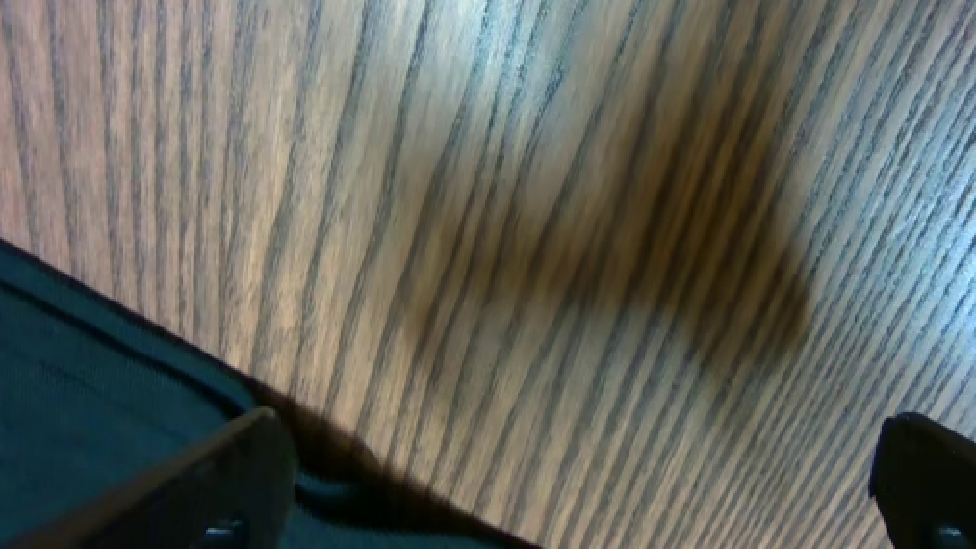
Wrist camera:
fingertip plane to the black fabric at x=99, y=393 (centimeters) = 4.4
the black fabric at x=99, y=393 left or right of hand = left
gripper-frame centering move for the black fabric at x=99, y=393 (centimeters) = 11.6 to the left and 2.9 down
